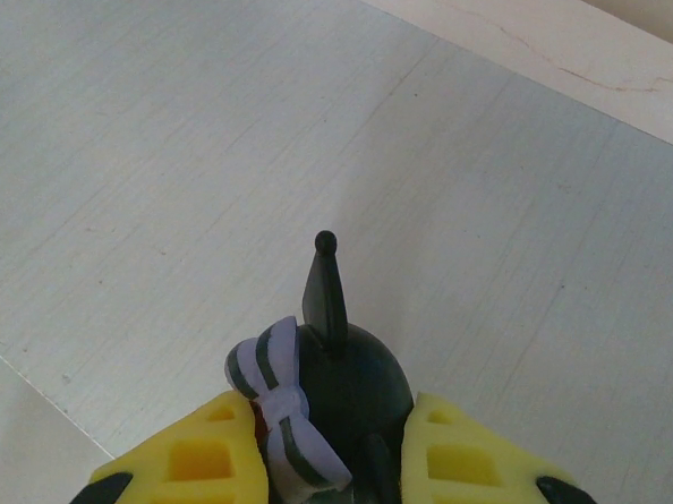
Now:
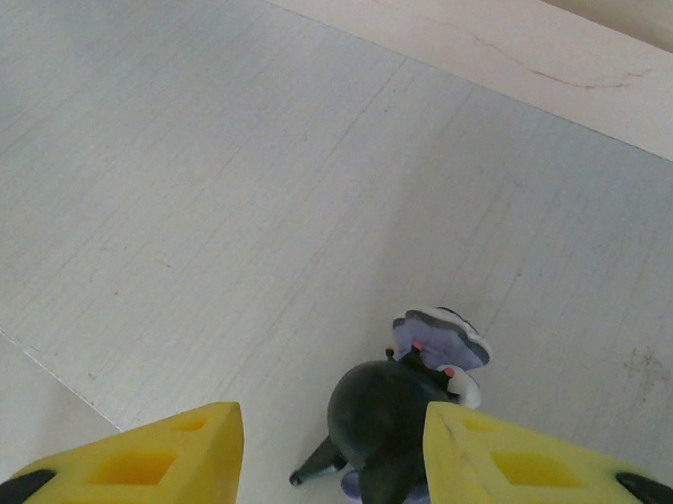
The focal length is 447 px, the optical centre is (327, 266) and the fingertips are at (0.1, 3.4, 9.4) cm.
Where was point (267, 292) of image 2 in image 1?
[278, 290]
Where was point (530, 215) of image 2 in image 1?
[575, 220]
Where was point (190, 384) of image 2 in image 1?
[185, 392]
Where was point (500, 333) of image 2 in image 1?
[541, 350]
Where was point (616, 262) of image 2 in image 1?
[670, 277]
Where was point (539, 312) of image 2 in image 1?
[585, 328]
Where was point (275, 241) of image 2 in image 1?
[288, 232]
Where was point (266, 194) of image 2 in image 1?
[279, 178]
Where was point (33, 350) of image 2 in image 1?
out of view
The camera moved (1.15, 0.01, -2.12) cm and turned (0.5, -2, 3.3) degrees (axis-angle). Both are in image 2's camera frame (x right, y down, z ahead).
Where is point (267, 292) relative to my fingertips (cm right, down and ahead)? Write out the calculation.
Same point in image 1: (278, 290)
Lens distortion: small
Corrected for the turn = (278, 290) rotated by (-0.5, 2, -3.3) degrees = (295, 296)
Parallax in x = 295 - 267 = 28 px
Pixels from centre = 295 - 327 = -32 px
Depth = (focal length * move right - pixels from centre * move ahead) / parallax = (447 * 1.15 - (-32) * (-2.12)) / 28 = (514.05 - 67.84) / 28 = 446.21 / 28 = 15.9 cm
Right of the camera = (x - centre x) * depth / focal length = (267 - 327) * 15.9 / 447 = -2.1 cm
Down from the camera = (y - centre y) * depth / focal length = (292 - 266) * 15.9 / 447 = 0.9 cm
Offset = (right, down, depth) - fingertips = (-2.1, 0.9, 15.9) - (0.1, 3.4, 9.4) = (-2.2, -2.5, 6.5) cm
Between the fingers? no
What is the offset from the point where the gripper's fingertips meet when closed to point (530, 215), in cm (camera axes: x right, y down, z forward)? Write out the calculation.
Same point in image 1: (575, 220)
Lens distortion: small
Corrected for the turn = (575, 220) rotated by (-0.5, 2, -3.3) degrees = (593, 208)
Parallax in x = 593 - 530 = 63 px
Pixels from centre = 593 - 327 = 266 px
Depth = (focal length * move right - pixels from centre * move ahead) / parallax = (447 * 1.15 - 266 * (-2.12)) / 63 = (514.05 - (-563.92)) / 63 = 1077.97 / 63 = 17.1 cm
Right of the camera = (x - centre x) * depth / focal length = (530 - 327) * 17.1 / 447 = 7.8 cm
Down from the camera = (y - centre y) * depth / focal length = (215 - 266) * 17.1 / 447 = -2.0 cm
Offset = (right, down, depth) - fingertips = (7.8, -2.0, 17.1) - (0.1, 3.4, 9.4) = (7.7, -5.4, 7.7) cm
Between the fingers? no
